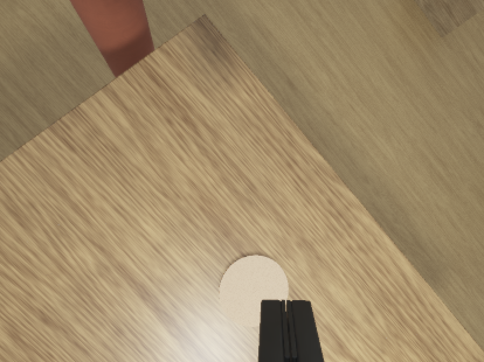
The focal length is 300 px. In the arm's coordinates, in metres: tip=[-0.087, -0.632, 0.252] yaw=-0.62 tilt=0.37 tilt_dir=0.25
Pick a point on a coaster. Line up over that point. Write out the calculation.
Coaster: at (251, 287)
Spot straight below the gripper: (225, 248)
Offset right in the image ~ 0.032 m
Offset up in the image ~ -0.047 m
Image right, in the arm's axes = (cos(yaw), sin(yaw)) = (cos(-0.62), sin(-0.62)) = (0.814, -0.581)
Image up, in the arm's axes = (-sin(yaw), cos(yaw)) = (0.581, 0.814)
Move = offset right * image right + offset up * image up = 0.032 * (0.814, -0.581) + (-0.047) * (0.581, 0.814) = (-0.001, -0.057) m
Goal = tip + move = (-0.087, -0.632) + (-0.001, -0.057) = (-0.088, -0.689) m
Distance to move = sqrt((-0.001)**2 + (-0.057)**2) = 0.057 m
Already lined up (within 0.02 m)? 0.057 >= 0.02, so no
